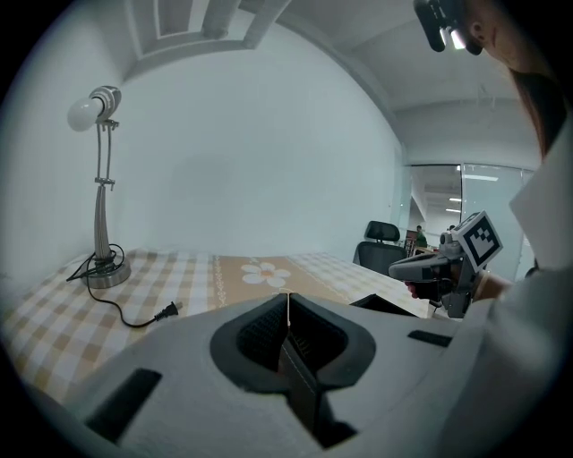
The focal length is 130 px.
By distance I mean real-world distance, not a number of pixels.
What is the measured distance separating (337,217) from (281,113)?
69.8 cm

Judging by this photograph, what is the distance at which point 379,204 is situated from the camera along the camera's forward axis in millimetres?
1219

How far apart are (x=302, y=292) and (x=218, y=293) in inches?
8.81

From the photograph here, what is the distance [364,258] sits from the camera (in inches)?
41.91

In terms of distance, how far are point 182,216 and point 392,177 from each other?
6.763 ft

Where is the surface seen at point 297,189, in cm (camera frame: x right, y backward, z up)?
(5.6, -66.8, 19.7)

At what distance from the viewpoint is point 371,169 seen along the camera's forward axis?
1.05 m

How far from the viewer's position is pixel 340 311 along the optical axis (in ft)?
0.23

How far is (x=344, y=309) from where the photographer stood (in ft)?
0.23

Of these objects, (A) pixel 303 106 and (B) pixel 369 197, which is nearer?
(A) pixel 303 106

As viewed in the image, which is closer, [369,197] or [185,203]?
[185,203]

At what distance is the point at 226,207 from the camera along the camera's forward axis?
506 mm

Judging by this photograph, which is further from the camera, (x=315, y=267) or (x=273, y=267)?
(x=315, y=267)

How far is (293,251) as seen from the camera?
715mm

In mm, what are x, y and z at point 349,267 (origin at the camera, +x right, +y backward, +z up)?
(310, -614, -198)

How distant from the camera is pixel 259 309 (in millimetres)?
76

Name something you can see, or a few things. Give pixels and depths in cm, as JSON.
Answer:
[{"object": "box", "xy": [386, 303], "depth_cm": 18.5}]

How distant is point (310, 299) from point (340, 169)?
0.92m
